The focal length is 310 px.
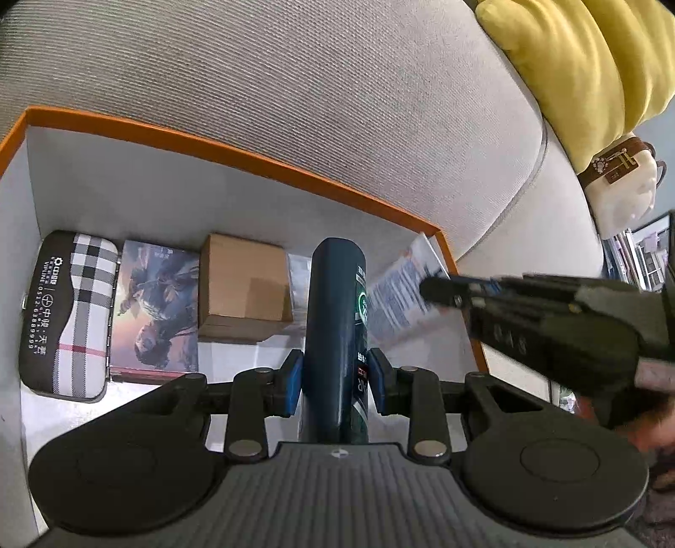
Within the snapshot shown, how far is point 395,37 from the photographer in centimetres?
17.8

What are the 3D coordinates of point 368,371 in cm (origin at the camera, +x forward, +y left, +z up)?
(13.7, -1.2, -4.0)

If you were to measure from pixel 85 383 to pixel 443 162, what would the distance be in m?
0.34

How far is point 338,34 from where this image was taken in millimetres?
164

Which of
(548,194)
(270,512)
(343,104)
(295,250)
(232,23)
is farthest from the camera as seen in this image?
(548,194)

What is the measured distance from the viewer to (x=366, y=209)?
0.701ft

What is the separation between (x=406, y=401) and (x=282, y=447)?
2.03 inches

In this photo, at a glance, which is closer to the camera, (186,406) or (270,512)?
(270,512)

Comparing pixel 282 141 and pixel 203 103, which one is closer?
pixel 203 103

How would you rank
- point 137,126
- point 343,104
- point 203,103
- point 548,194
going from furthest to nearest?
point 548,194, point 343,104, point 203,103, point 137,126

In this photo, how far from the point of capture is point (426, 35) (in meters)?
0.18

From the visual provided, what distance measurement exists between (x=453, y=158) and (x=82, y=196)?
309 mm

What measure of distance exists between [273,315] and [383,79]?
19.1cm

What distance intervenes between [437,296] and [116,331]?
0.19 m

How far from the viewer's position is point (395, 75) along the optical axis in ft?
0.66

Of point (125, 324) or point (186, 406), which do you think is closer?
point (186, 406)

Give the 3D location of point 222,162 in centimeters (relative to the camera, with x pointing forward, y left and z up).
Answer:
(14.9, 6.2, 6.3)

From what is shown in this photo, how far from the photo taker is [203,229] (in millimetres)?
195

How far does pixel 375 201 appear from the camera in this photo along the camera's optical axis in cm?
20.9

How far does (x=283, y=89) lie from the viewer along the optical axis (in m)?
0.18

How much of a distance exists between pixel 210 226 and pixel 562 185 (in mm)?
503

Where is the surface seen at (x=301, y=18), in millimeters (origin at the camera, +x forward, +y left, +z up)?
(148, 25, 168)

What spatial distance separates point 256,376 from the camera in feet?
0.33
